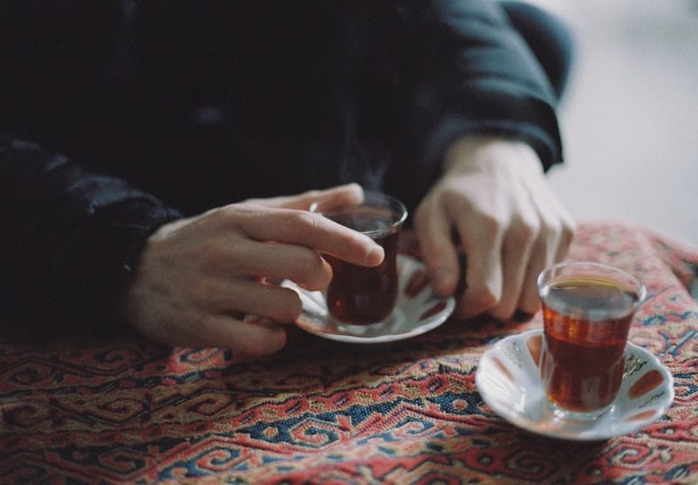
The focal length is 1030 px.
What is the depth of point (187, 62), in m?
0.811
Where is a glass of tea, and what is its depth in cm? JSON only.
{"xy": [585, 335], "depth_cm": 56.2}
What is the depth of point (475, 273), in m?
0.672
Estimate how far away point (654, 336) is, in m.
0.656
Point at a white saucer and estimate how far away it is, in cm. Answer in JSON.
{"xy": [532, 406], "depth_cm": 57.4}
